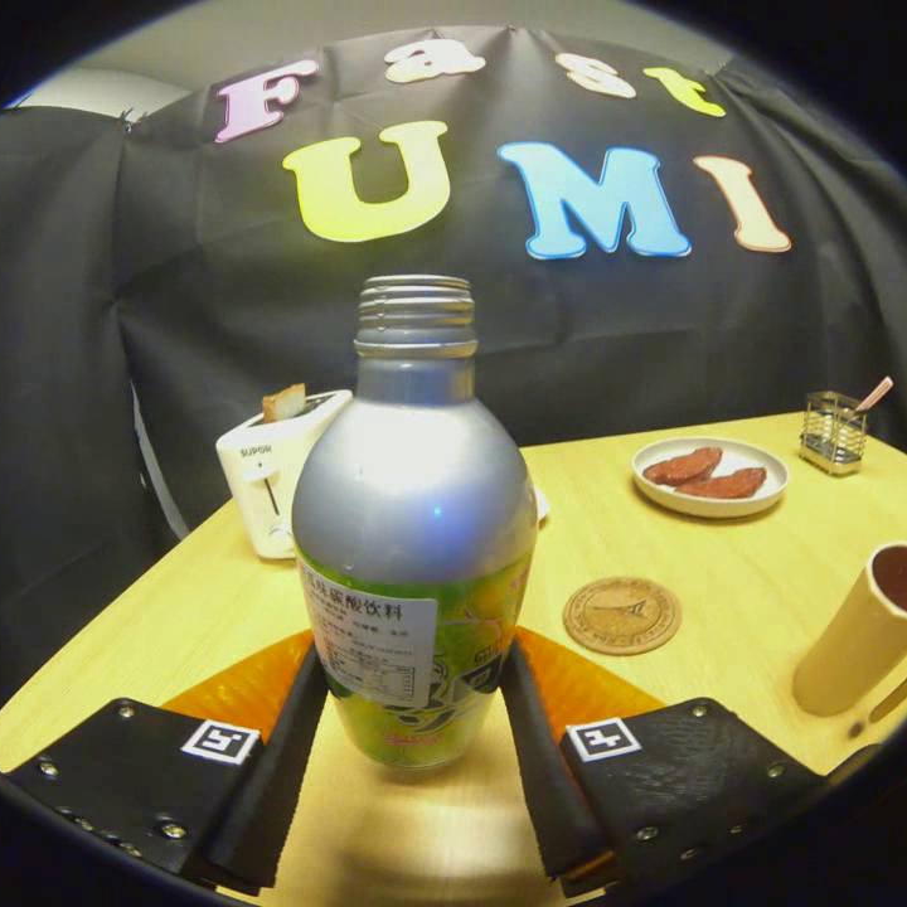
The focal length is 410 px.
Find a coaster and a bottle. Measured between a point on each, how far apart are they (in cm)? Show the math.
Coaster: at (621, 615), depth ≈ 25.8 cm
Bottle: at (413, 529), depth ≈ 8.2 cm
Offset in the image plane ≈ 18.4 cm
Depth offset = 25.8 - 8.2 = 17.6 cm
Total distance = sqrt(offset in the image plane^2 + depth offset^2) = sqrt(18.4^2 + 17.6^2) = 25.5 cm
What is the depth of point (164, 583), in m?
0.40
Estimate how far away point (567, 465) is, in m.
0.55
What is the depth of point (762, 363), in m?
0.60
